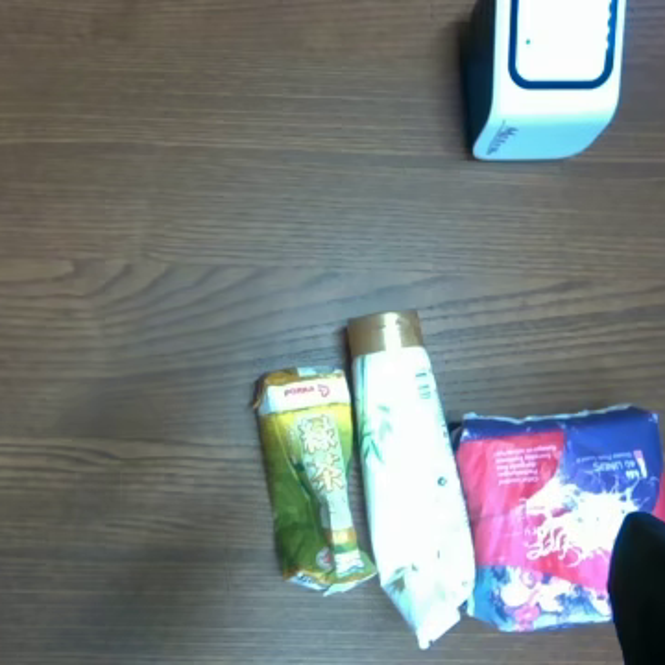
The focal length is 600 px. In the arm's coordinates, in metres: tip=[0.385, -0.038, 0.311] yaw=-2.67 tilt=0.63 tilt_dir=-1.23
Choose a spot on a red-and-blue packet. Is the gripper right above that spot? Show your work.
Red-and-blue packet: at (560, 471)
Going straight down, the gripper lands at: (240, 462)
Offset right in the image ≈ 0.191 m
Offset up in the image ≈ -0.003 m
Image right, in the arm's axes = (cos(yaw), sin(yaw)) = (cos(-2.67), sin(-2.67)) = (-0.891, -0.454)
Image up, in the arm's axes = (-sin(yaw), cos(yaw)) = (0.454, -0.891)
Move = offset right * image right + offset up * image up = 0.191 * (-0.891, -0.454) + (-0.003) * (0.454, -0.891) = (-0.172, -0.084) m
Goal = tip + move = (0.385, -0.038) + (-0.172, -0.084) = (0.213, -0.122) m
Length of the move = sqrt((-0.172)^2 + (-0.084)^2) = 0.191 m
Lined up (within 0.02 m)? 0.191 >= 0.02, so no
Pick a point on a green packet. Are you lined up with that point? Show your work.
Green packet: at (302, 403)
Going straight down, the gripper lands at: (240, 462)
Offset right in the image ≈ 0.036 m
Offset up in the image ≈ 0.038 m
Image right, in the arm's axes = (cos(yaw), sin(yaw)) = (cos(-2.67), sin(-2.67)) = (-0.891, -0.454)
Image up, in the arm's axes = (-sin(yaw), cos(yaw)) = (0.454, -0.891)
Move = offset right * image right + offset up * image up = 0.036 * (-0.891, -0.454) + 0.038 * (0.454, -0.891) = (-0.015, -0.050) m
Goal = tip + move = (0.385, -0.038) + (-0.015, -0.050) = (0.370, -0.088) m
Length of the move = sqrt((-0.015)^2 + (-0.050)^2) = 0.052 m
Lined up (within 0.02 m)? 0.052 >= 0.02, so no
